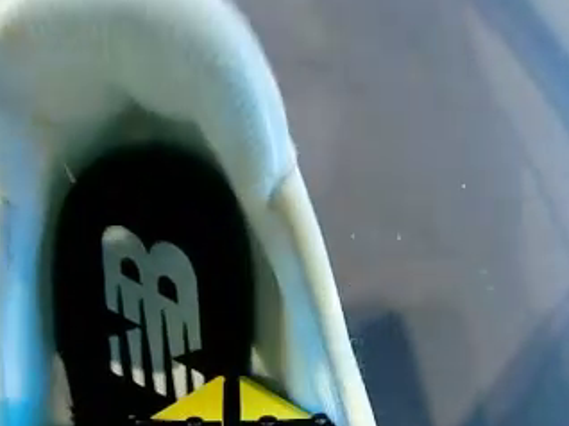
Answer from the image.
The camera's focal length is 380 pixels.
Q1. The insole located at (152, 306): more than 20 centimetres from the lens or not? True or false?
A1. False

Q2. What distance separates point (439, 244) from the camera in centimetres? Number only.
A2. 17.8

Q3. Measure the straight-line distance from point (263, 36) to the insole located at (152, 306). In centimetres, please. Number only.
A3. 14.1

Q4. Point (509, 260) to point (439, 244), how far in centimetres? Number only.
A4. 5.5

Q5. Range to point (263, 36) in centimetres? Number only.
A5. 17.7

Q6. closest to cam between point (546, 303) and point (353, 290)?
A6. point (353, 290)

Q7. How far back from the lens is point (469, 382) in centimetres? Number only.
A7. 16.9

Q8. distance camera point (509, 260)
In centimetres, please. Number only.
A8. 19.0

